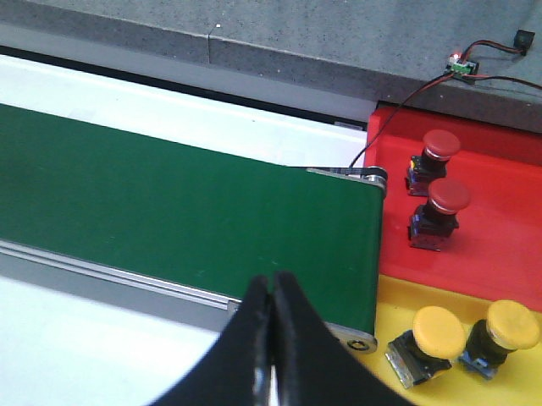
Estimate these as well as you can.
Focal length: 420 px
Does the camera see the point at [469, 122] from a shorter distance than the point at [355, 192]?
no
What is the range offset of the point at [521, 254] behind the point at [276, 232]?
The point at [521, 254] is 0.082 m farther back.
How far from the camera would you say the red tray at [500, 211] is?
The depth is 0.473 m.
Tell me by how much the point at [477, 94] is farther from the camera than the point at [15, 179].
That's about 0.102 m.
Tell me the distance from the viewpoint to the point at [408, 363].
Estimated at 0.324 m.
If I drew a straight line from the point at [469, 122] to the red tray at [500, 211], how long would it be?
Best guess: 0.113 m.
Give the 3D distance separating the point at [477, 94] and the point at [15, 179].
Close to 0.478 m.
